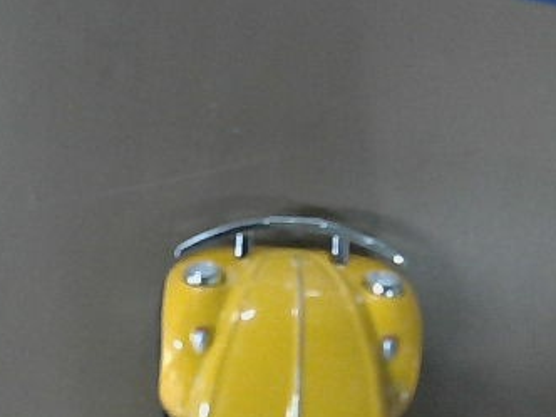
Query: What's the distance to the spot at (463, 270) from the camera position?
Result: Its depth is about 6.4 inches.
Query: What's the distance to the car at (285, 402) from the camera position?
Result: Its depth is about 5.1 inches.
Query: What's the distance to the spot at (116, 0) from the camera position?
Result: Its depth is about 5.8 inches.
Query: What's the distance to the spot at (496, 15) from the camera position?
Result: Its depth is about 6.2 inches.
Query: What's the distance to the spot at (369, 62) from the camera position?
Result: Its depth is about 6.1 inches.
